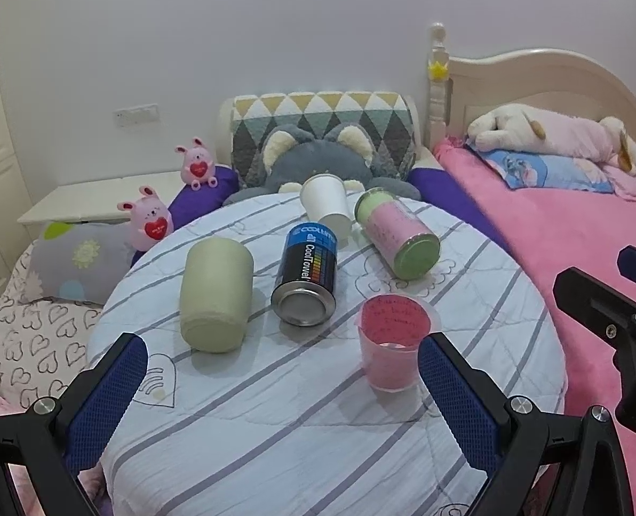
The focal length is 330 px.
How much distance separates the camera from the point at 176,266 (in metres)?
0.416

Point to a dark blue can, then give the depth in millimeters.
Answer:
(308, 274), 315 millimeters

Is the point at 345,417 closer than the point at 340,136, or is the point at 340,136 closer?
the point at 345,417

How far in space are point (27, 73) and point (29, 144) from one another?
0.416 metres

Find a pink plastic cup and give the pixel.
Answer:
(392,341)

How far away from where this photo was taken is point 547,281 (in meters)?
0.599

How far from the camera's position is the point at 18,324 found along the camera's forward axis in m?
0.800

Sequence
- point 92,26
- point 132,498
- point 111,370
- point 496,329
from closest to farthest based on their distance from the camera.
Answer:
1. point 111,370
2. point 132,498
3. point 496,329
4. point 92,26

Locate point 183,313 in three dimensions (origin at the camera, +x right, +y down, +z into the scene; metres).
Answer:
(-0.123, 0.053, 0.285)

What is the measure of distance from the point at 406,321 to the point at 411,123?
1019 millimetres

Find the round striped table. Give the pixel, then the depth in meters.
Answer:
(288, 450), 0.227 meters

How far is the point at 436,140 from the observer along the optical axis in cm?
124.1

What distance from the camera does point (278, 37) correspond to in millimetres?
1033

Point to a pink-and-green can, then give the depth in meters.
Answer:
(397, 240), 0.371 meters

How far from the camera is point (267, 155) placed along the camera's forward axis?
40.93 inches

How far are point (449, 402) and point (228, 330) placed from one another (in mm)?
234

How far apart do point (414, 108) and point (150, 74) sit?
1.086 m

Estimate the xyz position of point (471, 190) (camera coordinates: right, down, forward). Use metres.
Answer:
(0.493, -0.205, 0.948)

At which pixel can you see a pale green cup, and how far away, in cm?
(216, 297), 29.0 cm

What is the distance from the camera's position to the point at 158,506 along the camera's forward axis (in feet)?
0.587

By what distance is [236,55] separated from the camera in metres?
1.070

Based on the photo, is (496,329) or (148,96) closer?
(496,329)

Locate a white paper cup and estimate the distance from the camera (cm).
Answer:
(326, 206), 44.2 cm
